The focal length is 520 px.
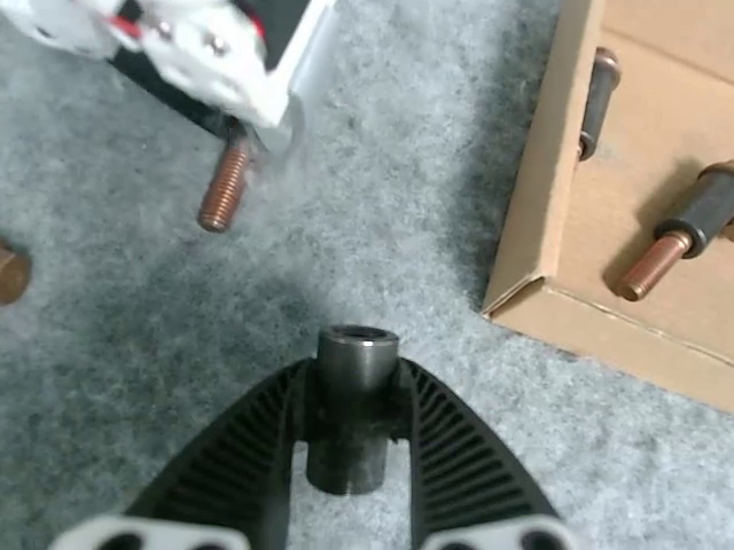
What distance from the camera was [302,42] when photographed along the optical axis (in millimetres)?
103

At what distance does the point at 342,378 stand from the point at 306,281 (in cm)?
5.5

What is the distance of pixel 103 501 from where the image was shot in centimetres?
13.3

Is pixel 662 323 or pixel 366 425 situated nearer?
pixel 366 425

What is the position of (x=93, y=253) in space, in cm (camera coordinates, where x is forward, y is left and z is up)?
(15.3, 8.5, 0.7)

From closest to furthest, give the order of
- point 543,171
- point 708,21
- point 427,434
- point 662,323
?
point 427,434
point 543,171
point 662,323
point 708,21

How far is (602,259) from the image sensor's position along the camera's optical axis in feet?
0.608

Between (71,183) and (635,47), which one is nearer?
(71,183)

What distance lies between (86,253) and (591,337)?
15.2 centimetres

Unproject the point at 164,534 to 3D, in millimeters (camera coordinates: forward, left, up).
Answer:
(68, 29, -34)

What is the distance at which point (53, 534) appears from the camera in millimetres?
128

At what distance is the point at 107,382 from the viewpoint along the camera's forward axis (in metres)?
0.142

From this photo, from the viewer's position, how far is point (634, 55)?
0.740 feet

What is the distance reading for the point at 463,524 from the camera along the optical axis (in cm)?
7.9

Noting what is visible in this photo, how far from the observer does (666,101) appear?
21.9cm

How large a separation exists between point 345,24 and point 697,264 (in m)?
0.161

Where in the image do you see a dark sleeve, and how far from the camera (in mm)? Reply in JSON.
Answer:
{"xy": [350, 417], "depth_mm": 114}

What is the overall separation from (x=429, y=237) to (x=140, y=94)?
0.108 metres
